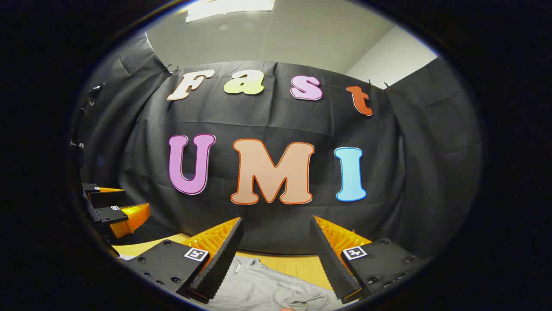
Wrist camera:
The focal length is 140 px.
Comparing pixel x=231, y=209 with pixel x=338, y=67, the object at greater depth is pixel x=338, y=67.
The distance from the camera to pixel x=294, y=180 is 61.4 cm.
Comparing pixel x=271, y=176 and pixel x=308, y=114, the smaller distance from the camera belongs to pixel x=271, y=176.
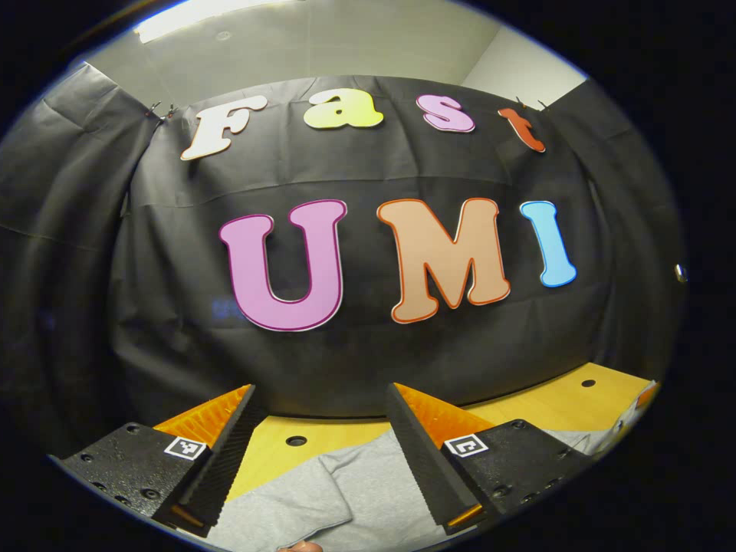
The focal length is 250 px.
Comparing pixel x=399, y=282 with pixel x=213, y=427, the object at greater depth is pixel x=399, y=282.
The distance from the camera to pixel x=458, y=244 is 55.4 cm.
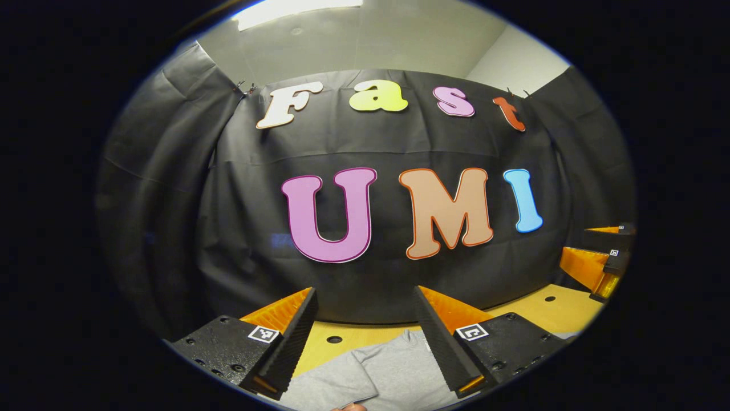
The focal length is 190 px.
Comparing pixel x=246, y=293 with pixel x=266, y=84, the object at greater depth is pixel x=266, y=84.
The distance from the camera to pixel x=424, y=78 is 63.9 cm.
